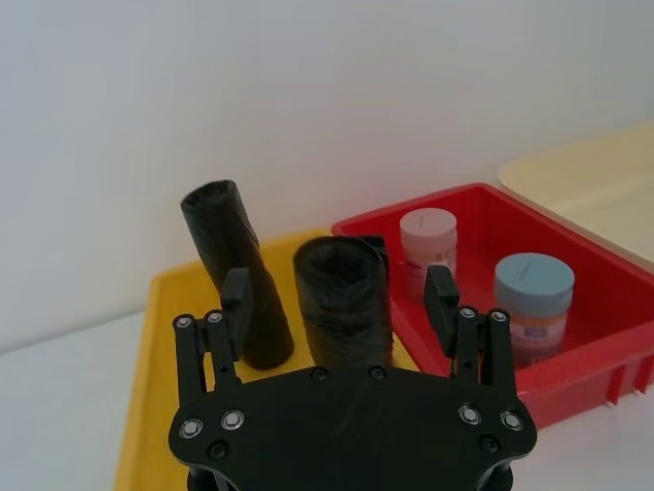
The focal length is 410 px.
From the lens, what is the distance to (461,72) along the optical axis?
472 millimetres

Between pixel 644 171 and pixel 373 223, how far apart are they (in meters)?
0.451

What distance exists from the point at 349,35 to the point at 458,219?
239mm

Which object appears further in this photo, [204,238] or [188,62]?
[188,62]

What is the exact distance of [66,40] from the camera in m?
0.336

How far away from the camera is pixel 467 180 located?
0.540 m

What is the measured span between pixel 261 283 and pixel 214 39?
8.98 inches

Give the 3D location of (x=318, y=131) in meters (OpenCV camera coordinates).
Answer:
(-0.009, -0.123, 0.438)

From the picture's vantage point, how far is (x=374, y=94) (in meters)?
0.446

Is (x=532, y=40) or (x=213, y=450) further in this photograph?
(x=532, y=40)

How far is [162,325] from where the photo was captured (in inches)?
14.32

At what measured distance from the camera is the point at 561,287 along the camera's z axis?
0.895ft

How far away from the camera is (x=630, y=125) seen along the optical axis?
23.17 inches

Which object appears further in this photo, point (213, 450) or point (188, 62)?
point (188, 62)

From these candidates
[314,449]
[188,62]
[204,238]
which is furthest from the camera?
[188,62]

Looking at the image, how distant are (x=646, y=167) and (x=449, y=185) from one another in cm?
32.1

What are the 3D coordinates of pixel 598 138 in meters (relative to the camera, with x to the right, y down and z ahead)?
(0.393, -0.155, 0.581)

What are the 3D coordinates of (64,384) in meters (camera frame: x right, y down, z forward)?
(-0.266, 0.141, 0.405)

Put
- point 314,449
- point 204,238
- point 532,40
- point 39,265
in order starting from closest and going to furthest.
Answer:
point 314,449 < point 204,238 < point 39,265 < point 532,40

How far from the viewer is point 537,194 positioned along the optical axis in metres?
0.499

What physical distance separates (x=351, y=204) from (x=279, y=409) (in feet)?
1.276

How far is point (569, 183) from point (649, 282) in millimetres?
281

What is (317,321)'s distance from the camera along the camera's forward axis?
22.1 centimetres
